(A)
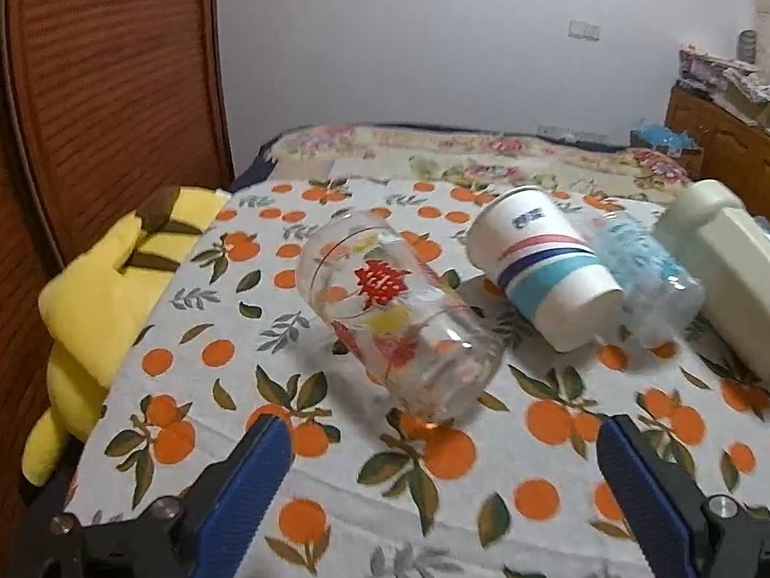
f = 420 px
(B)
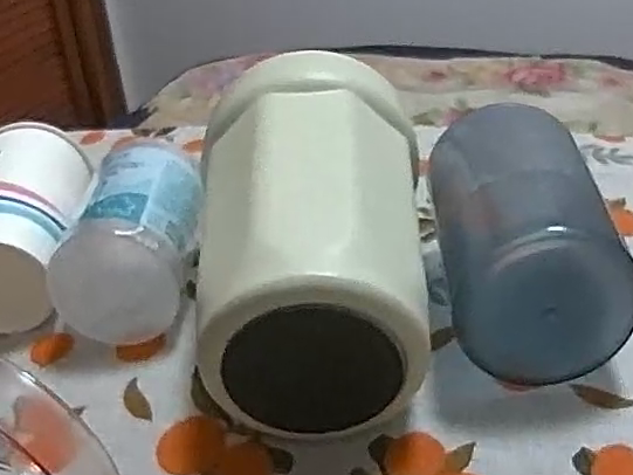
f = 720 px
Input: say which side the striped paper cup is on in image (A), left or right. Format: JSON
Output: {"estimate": "right"}
